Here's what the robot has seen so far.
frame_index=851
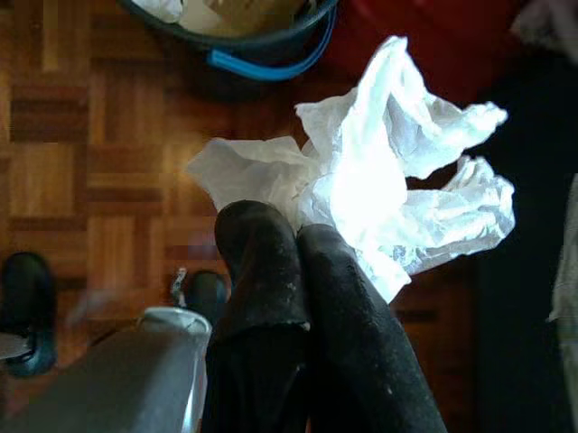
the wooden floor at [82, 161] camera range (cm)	65
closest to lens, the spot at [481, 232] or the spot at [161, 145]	spot at [481, 232]
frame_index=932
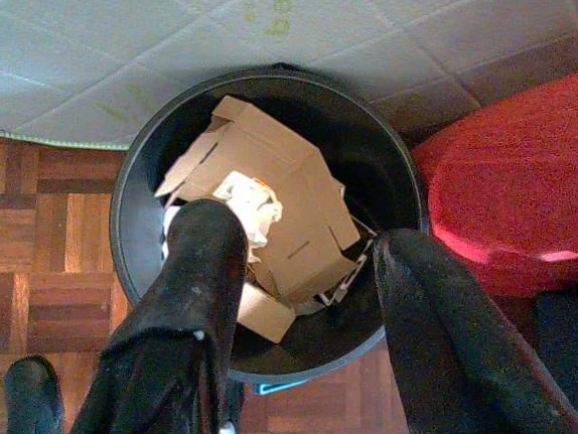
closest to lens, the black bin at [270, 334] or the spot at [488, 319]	spot at [488, 319]
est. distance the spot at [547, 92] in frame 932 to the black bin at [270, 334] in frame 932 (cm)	34
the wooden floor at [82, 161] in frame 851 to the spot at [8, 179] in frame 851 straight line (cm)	13
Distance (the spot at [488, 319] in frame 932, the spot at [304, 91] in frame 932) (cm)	39
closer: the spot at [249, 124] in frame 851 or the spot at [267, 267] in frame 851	spot at [267, 267] in frame 851
